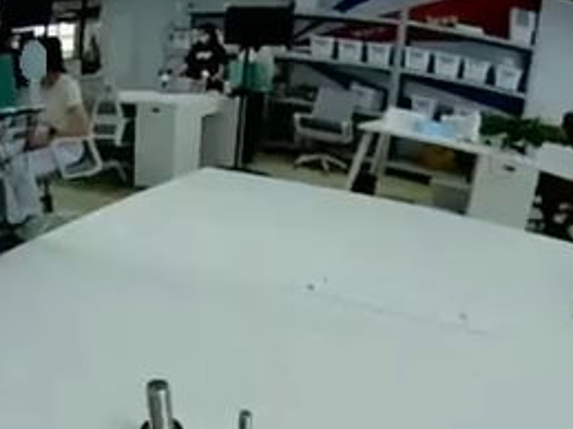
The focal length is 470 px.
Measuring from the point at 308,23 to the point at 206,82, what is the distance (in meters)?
1.695

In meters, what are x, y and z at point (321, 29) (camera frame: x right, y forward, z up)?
(0.455, 5.738, 2.416)

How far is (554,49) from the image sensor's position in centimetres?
479.6

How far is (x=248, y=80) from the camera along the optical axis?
4424mm

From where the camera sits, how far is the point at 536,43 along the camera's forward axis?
485.8 cm

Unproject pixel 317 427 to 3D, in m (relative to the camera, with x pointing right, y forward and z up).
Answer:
(0.029, 0.389, -0.191)

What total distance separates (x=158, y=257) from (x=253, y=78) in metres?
4.072

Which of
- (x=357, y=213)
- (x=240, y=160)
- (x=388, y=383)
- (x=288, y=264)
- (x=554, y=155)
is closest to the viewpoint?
(x=388, y=383)

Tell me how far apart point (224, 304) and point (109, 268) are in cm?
20.2

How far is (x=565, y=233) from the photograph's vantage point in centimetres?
362.1

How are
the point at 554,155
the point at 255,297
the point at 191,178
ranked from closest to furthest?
1. the point at 255,297
2. the point at 191,178
3. the point at 554,155

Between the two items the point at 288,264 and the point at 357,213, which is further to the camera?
the point at 357,213

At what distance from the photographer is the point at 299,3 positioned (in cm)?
569.9

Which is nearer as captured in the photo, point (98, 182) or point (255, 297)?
point (255, 297)

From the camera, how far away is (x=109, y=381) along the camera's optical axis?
0.419 metres

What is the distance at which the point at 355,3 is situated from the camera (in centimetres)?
559.6

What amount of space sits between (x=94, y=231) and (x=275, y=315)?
1.382ft

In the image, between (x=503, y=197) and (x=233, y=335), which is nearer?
(x=233, y=335)

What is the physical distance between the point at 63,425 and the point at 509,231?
3.558ft

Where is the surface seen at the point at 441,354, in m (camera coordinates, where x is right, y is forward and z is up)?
(0.188, 0.524, -0.165)

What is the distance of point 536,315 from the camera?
0.658 metres

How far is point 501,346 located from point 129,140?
4109 mm

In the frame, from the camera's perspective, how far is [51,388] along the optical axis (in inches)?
15.55
